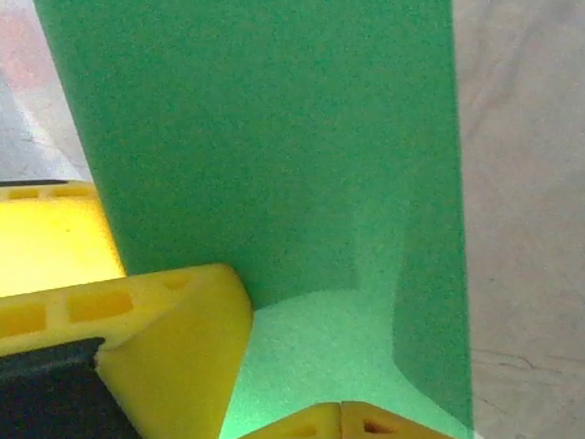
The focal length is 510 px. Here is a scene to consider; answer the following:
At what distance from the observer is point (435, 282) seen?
8.1 centimetres

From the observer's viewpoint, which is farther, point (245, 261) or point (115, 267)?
point (115, 267)

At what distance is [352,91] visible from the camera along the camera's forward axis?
0.262 ft

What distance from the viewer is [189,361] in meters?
0.088

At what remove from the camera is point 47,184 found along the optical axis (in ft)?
0.535

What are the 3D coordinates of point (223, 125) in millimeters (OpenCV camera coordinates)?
(-13, -18, 102)

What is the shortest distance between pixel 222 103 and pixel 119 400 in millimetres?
56

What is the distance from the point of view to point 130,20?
108 mm

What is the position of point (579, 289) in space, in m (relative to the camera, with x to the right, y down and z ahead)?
(0.037, 0.009, 0.062)

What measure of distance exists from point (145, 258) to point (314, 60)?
0.075m

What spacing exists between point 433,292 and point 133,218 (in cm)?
8.1

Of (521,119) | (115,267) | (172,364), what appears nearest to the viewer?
(521,119)

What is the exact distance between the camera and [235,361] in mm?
105

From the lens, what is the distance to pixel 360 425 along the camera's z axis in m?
0.079

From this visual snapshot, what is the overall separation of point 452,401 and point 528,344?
23mm

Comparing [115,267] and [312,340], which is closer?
[312,340]

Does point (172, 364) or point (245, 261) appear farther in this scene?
point (245, 261)

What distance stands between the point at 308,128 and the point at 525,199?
0.040 metres

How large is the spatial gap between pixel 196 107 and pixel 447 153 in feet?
0.181

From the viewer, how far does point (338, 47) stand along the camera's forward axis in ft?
0.257

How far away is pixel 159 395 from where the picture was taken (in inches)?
3.24

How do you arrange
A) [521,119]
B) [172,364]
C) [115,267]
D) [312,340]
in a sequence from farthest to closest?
[115,267] > [312,340] > [172,364] > [521,119]

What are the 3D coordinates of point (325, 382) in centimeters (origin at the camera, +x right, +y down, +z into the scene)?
(0.7, 3.7, 11.5)
